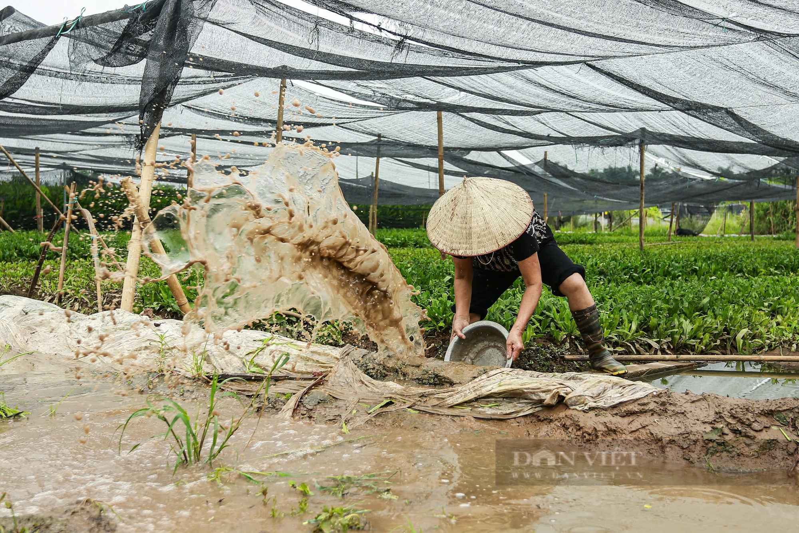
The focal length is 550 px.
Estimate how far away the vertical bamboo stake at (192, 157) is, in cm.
243.8
